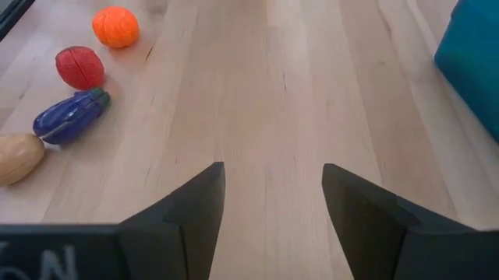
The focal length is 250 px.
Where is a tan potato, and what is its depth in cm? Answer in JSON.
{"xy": [19, 158], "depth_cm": 21.7}
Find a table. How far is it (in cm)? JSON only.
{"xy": [296, 92], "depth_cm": 26.1}
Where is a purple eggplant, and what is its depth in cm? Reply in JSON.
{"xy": [70, 117], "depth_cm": 23.6}
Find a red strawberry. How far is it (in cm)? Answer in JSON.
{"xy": [79, 66], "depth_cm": 26.3}
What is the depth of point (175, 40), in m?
0.324
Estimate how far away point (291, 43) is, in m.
0.301
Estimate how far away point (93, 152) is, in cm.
24.5
